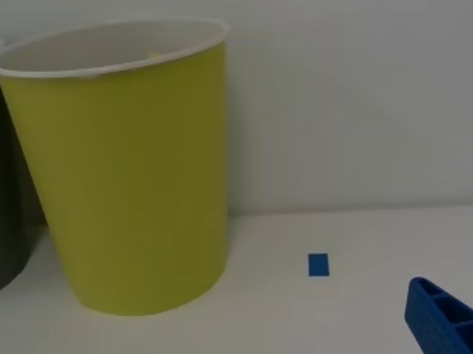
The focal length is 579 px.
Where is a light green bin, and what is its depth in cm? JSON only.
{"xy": [133, 164], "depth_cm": 43.8}
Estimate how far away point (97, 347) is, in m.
0.47
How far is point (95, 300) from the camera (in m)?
0.51
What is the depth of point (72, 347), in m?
0.48
